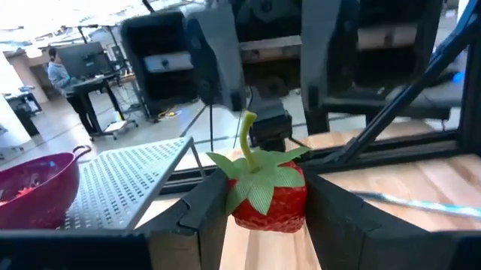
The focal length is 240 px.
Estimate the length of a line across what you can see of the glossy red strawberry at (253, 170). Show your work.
True size ≈ 3.3 cm
Edges: (222, 169), (303, 173)
Size in pixels = √((303 − 222)² + (173 − 169)²) = 81 px
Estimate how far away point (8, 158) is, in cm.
405.4
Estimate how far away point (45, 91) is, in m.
4.951
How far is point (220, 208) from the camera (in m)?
0.082
